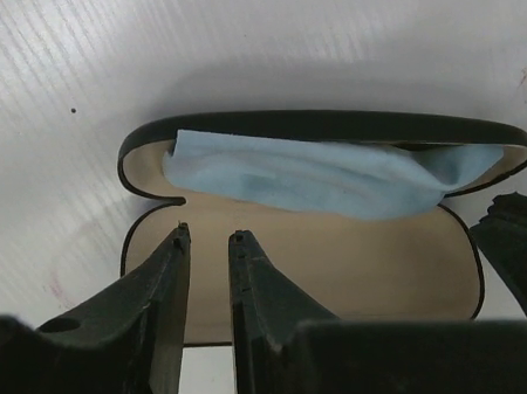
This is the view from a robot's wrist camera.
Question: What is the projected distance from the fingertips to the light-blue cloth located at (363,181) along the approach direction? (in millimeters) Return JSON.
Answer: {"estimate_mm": 35}

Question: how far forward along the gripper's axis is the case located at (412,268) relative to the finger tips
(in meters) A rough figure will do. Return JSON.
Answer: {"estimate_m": 0.02}

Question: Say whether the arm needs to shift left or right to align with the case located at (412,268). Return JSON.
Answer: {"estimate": "right"}

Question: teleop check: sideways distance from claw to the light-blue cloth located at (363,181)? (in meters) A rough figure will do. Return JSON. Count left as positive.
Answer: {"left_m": -0.06}

